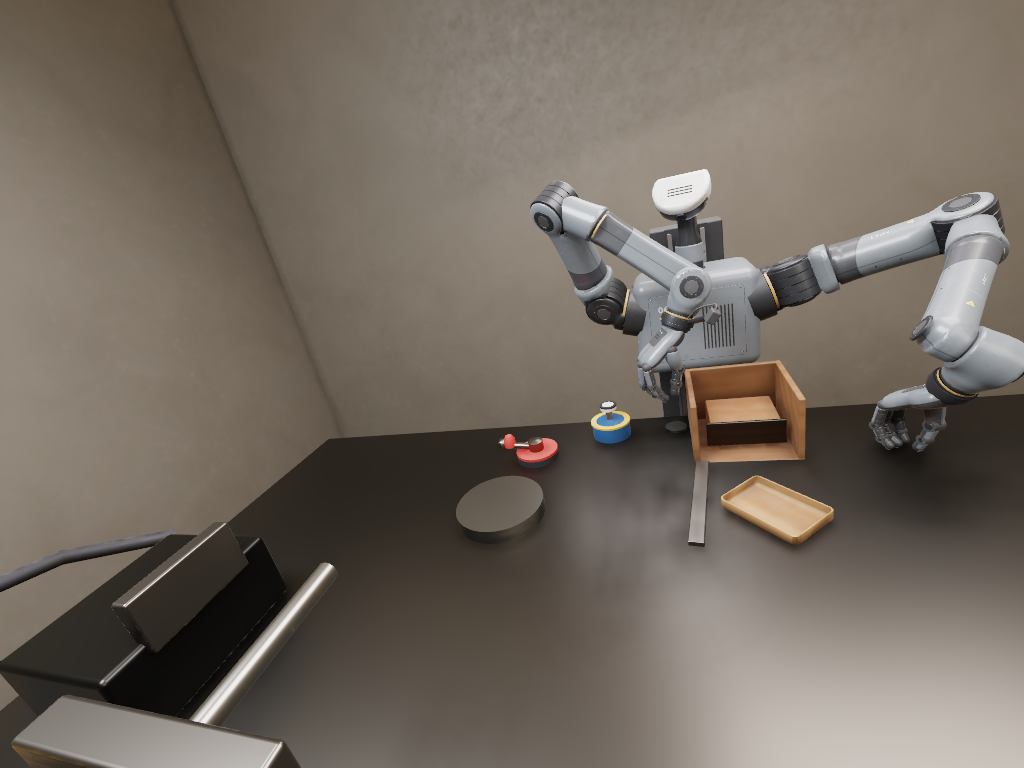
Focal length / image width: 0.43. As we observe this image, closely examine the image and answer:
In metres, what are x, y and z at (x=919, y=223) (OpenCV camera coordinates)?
(0.784, -0.309, 0.888)

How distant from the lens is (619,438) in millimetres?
1095

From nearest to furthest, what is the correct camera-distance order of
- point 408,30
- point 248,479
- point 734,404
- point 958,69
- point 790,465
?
point 790,465 → point 734,404 → point 958,69 → point 408,30 → point 248,479

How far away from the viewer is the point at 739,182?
2.107 m

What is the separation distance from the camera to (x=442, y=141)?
2.382m

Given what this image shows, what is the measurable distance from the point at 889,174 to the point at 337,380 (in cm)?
320.1

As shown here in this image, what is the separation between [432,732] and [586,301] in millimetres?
921

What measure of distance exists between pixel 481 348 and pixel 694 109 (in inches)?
63.15

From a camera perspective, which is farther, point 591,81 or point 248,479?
point 248,479

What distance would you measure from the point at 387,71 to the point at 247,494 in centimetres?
238.6

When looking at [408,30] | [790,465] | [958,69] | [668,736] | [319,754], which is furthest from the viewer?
[408,30]

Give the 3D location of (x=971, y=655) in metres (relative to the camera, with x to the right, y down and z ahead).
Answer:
(0.516, 0.305, 0.518)

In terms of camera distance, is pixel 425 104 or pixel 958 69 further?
pixel 425 104

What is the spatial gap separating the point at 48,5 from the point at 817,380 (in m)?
3.883

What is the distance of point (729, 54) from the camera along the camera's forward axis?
6.343 ft

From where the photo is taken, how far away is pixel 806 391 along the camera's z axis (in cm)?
240.1

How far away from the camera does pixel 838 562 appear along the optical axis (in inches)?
26.19

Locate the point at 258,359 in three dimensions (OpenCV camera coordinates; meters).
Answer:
(-1.525, -0.147, 2.774)

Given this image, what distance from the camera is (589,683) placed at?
1.909 feet

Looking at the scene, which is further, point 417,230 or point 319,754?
point 417,230

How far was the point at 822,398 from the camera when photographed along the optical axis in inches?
94.24

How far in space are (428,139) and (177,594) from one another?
7.672ft

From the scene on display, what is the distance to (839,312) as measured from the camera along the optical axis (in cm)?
221.2
